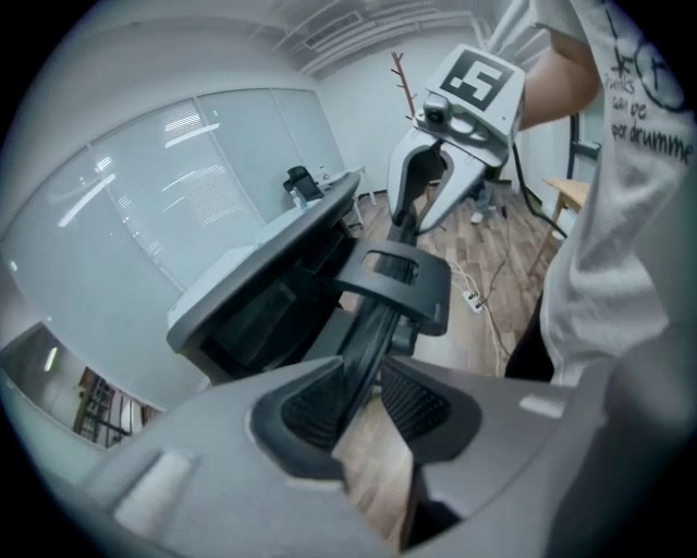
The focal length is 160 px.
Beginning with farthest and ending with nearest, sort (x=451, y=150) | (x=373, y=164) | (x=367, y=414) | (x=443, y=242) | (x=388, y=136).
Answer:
1. (x=373, y=164)
2. (x=388, y=136)
3. (x=443, y=242)
4. (x=367, y=414)
5. (x=451, y=150)

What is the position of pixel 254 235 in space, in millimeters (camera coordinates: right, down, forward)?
(-1173, -509, 1763)

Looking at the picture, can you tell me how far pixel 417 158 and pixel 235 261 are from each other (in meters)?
1.359

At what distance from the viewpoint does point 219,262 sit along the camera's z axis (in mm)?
1330

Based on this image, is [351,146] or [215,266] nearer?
[215,266]

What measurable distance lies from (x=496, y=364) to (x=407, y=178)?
3.884 ft

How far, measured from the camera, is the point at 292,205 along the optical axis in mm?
2185

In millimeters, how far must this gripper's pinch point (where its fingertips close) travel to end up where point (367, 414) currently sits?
1071

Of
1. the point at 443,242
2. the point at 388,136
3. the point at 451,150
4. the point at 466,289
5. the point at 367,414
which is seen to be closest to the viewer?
the point at 451,150

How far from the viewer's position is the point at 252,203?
168.4 centimetres

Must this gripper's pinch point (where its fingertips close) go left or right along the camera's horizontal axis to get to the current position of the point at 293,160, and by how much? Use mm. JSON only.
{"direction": "left", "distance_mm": 885}

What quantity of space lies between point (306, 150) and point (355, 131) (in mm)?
1124

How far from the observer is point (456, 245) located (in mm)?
1555

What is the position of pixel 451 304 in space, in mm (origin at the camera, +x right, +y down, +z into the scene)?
(759, 201, 1143)

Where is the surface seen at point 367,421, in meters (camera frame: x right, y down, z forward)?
(0.091, 0.864, 0.807)

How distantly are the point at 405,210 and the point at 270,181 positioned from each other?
2338 millimetres

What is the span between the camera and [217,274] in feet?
3.570

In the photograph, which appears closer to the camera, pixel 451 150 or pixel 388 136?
pixel 451 150

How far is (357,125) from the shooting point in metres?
2.425

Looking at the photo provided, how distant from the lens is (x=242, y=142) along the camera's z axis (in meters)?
1.391

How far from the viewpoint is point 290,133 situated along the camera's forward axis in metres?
1.902

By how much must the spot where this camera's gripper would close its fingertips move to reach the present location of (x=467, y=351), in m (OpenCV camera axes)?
(0.730, 0.415, 0.766)

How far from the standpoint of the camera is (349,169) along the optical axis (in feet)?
9.502

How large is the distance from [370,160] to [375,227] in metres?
1.621

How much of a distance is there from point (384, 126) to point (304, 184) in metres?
1.899

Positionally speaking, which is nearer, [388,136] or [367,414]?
[367,414]

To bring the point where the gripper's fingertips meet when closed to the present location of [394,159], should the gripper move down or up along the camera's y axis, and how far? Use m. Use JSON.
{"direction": "up", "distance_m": 0.185}
